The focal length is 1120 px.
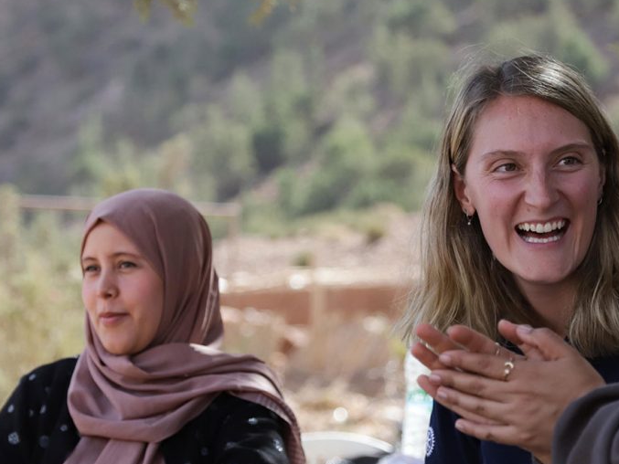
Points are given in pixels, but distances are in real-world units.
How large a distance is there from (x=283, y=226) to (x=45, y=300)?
1923cm

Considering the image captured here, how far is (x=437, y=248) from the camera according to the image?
2.28 meters

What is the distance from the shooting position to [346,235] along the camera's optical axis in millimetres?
23039

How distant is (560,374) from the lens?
1538 mm

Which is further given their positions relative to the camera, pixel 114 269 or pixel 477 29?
pixel 477 29

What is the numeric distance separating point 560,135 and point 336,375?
9772 millimetres

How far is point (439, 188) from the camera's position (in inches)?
89.7

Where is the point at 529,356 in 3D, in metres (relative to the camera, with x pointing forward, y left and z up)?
(1.59, -0.31, -0.18)

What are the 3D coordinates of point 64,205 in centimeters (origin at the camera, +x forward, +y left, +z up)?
(1199, 262, 29)

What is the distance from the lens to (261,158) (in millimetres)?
30764

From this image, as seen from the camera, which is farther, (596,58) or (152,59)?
(152,59)

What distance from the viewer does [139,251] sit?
2.66 m

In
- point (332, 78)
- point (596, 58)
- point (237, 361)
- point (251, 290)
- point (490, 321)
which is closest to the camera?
point (490, 321)

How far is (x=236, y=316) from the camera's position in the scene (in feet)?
35.5

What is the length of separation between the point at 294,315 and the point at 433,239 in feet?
38.7

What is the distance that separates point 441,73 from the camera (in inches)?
1192

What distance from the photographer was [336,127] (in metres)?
30.3

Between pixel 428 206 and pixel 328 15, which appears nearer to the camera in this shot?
pixel 428 206

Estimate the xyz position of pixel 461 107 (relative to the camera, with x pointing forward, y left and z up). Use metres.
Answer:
(2.18, -0.29, 0.24)

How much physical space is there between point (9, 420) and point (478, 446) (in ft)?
3.72

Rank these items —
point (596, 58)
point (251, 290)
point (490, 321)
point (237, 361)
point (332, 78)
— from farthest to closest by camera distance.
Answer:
point (332, 78) > point (596, 58) > point (251, 290) > point (237, 361) > point (490, 321)

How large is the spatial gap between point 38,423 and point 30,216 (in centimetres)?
2274

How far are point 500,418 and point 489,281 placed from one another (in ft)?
2.21
